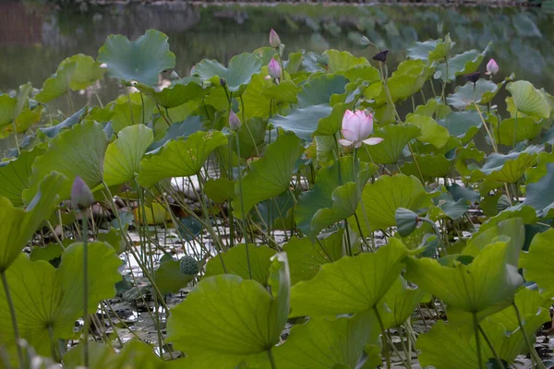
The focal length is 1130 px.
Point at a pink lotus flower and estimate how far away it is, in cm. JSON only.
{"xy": [357, 129], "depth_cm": 418.5}
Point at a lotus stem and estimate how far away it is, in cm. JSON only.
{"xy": [85, 283], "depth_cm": 308.8}
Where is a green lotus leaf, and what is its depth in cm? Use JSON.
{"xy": [349, 283], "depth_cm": 352.4}
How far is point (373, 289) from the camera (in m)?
3.577
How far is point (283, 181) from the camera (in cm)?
491.8
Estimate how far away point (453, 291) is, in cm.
346.3
